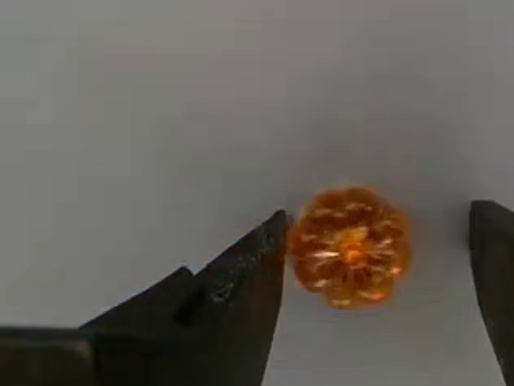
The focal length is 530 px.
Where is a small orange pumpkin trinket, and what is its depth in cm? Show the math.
Pixel: (347, 235)
Opposite edges: (302, 213), (396, 278)
Apparent span = √((396 - 302)² + (278 - 213)²) = 114 px
Real span ≈ 2.3 cm
Distance = focal length × real span / apparent span = 530 × 2.3 / 114 = 10.7 cm
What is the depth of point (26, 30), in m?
0.107
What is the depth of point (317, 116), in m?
0.109
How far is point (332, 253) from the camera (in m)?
0.107
